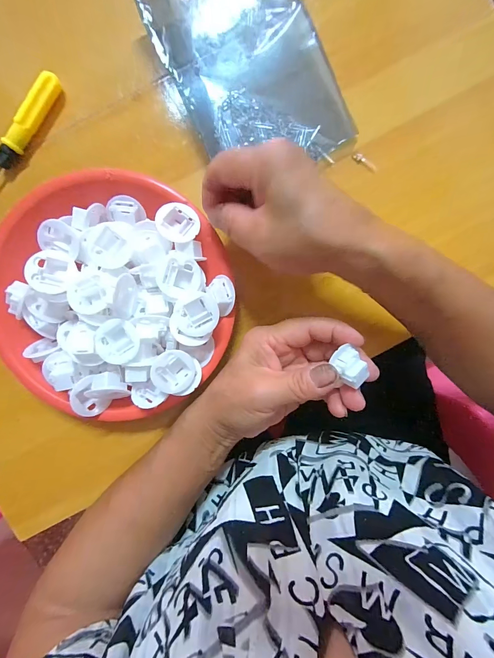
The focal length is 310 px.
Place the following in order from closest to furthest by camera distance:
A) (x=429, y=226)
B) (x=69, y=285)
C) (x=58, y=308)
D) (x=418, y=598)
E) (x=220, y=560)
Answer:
(x=418, y=598), (x=220, y=560), (x=69, y=285), (x=58, y=308), (x=429, y=226)

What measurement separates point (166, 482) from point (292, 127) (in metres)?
0.309

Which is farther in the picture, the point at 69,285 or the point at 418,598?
the point at 69,285

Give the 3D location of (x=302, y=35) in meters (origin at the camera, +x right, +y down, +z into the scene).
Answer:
(0.044, -0.231, 0.241)

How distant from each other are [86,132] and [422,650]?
407 mm

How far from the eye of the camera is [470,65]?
0.867 feet

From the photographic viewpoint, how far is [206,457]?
0.815 ft

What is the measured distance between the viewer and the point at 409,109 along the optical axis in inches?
10.62

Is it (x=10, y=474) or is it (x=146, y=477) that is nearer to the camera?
(x=146, y=477)

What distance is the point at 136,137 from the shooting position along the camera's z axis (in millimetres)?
265

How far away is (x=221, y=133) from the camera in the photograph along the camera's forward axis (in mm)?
259

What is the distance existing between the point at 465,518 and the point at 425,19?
15.42 inches

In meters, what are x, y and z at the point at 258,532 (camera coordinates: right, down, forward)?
(0.008, 0.137, 0.206)

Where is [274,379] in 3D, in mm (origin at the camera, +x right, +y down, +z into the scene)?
(19, 34, 207)

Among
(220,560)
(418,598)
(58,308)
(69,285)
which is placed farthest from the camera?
(58,308)

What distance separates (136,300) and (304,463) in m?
0.190

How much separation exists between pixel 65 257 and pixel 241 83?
19.8 centimetres

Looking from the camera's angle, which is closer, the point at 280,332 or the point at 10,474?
the point at 280,332

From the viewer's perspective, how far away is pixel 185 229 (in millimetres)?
239

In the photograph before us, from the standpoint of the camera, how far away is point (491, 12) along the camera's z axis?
0.264 meters

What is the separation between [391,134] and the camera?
0.890ft

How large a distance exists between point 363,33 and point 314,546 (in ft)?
1.332

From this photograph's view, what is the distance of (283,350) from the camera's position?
0.741ft
